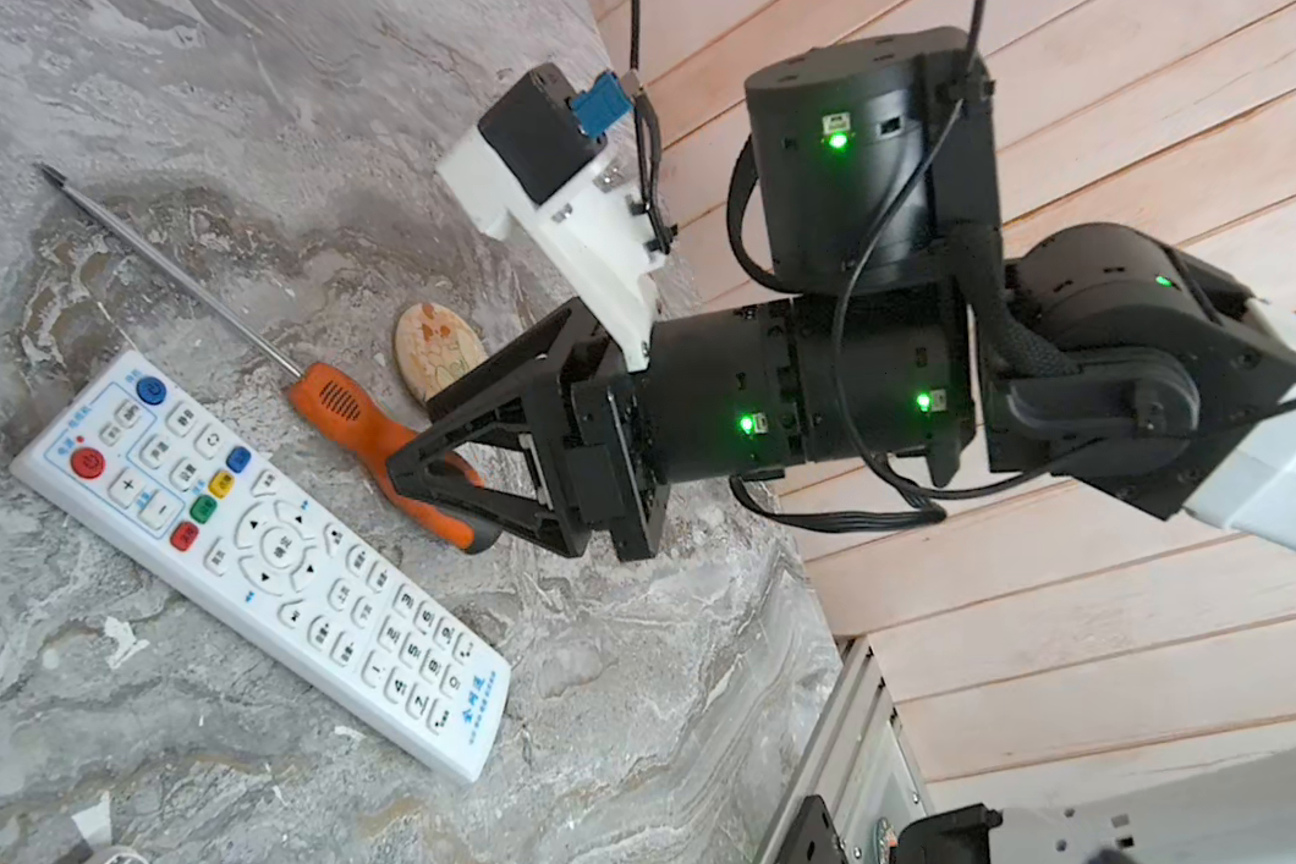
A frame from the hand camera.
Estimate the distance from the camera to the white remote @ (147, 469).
251 mm
